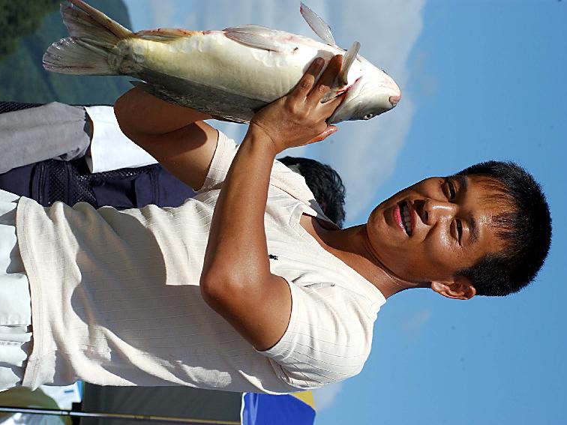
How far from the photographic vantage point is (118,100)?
2595 millimetres

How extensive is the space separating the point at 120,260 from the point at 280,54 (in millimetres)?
929

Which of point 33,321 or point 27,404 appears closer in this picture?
point 33,321

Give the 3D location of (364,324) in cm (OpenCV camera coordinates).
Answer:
(29, 41, 226)

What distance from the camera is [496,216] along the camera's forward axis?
103 inches

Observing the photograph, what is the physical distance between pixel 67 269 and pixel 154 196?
3.24 meters

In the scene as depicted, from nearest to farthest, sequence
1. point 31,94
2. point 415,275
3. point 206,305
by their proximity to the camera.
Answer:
1. point 206,305
2. point 415,275
3. point 31,94

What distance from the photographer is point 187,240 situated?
2.26m

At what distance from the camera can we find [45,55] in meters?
1.93

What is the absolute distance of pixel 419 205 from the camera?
2.63 meters

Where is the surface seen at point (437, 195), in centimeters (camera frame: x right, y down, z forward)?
(66, -7, 269)

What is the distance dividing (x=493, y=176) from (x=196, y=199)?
4.27 feet

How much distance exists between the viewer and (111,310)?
7.07 feet

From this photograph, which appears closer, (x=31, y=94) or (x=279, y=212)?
(x=279, y=212)

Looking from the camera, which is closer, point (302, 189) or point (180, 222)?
point (180, 222)

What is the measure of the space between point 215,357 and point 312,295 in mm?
403

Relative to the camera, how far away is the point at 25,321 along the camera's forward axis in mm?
2033

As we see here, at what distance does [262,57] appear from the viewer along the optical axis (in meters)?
1.84

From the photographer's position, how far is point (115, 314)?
7.07 ft

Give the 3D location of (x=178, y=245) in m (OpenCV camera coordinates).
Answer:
(-0.37, 0.12, 2.24)

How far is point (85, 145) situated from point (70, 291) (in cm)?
305

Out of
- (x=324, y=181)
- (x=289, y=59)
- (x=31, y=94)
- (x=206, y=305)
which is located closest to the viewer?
(x=289, y=59)

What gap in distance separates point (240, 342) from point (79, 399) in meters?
4.43
